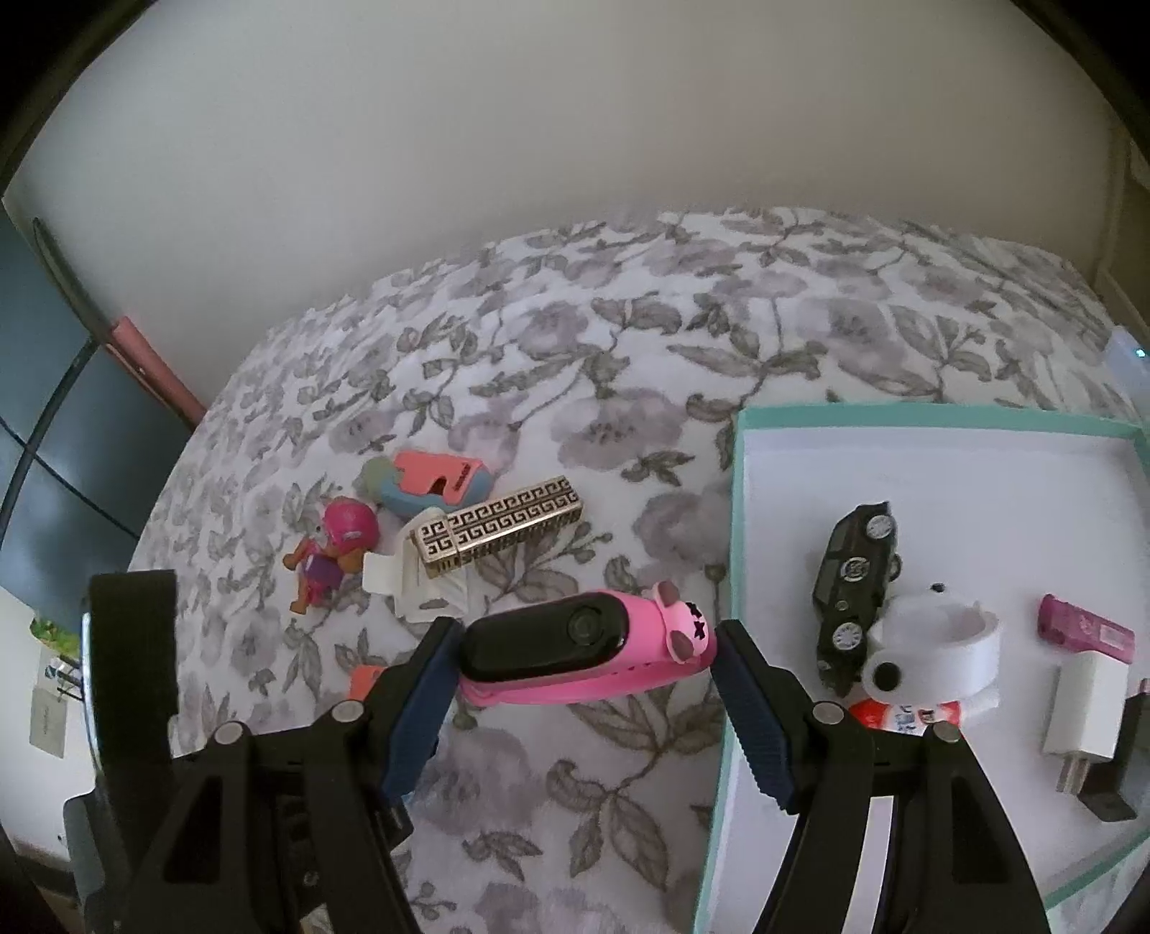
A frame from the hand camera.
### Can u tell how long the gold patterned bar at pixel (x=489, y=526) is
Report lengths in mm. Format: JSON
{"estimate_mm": 79}

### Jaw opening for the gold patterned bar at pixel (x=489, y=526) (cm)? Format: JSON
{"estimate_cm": 2.3}

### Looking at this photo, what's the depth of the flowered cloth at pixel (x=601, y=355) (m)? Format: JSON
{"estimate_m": 0.277}

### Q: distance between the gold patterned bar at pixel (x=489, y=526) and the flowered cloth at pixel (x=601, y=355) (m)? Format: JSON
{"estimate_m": 0.144}

